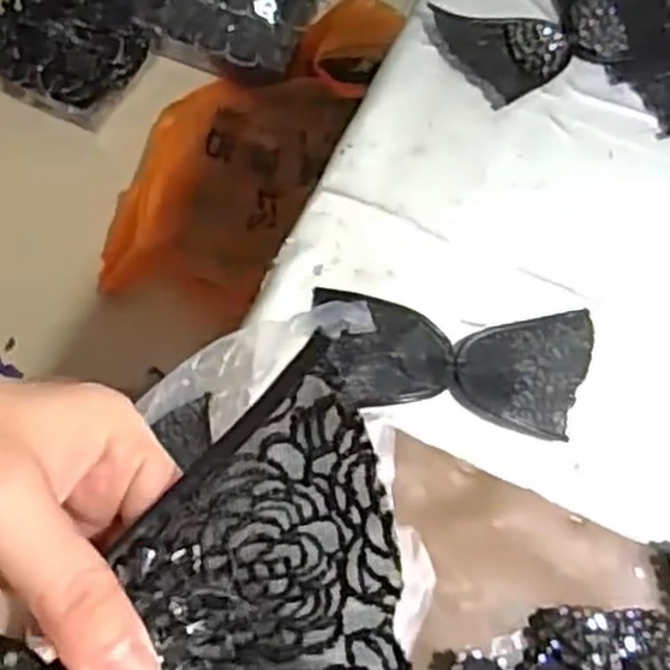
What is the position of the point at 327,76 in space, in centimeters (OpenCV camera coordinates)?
(-1.2, -40.9, 134.8)

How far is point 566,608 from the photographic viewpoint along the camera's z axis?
619 mm

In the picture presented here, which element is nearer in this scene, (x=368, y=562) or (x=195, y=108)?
(x=368, y=562)

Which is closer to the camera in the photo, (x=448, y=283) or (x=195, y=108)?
(x=448, y=283)

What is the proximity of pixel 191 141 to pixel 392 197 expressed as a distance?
757mm

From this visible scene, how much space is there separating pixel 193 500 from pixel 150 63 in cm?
130.5

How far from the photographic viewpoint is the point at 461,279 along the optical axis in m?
0.673

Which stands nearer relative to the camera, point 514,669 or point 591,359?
point 514,669

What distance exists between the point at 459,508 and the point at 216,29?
1.036m

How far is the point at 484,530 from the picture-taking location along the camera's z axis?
0.634 meters

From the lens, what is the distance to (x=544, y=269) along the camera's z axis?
682 mm

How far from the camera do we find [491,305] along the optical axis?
0.665 m

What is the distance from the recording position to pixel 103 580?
0.707 ft

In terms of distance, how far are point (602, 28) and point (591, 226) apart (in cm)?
17.1

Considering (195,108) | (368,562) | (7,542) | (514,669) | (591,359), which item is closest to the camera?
(7,542)

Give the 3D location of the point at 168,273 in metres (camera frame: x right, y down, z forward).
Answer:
(-0.248, -0.092, 1.273)

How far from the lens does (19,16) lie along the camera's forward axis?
136.5 cm

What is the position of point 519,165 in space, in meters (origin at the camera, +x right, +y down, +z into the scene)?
(0.146, -0.137, 0.706)

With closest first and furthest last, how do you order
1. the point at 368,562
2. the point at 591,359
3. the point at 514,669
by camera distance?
1. the point at 368,562
2. the point at 514,669
3. the point at 591,359

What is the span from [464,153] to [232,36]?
83.9 cm

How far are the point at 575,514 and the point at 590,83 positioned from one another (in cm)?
34.3

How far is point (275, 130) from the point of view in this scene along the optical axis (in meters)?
1.352

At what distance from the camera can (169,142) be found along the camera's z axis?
4.515 feet
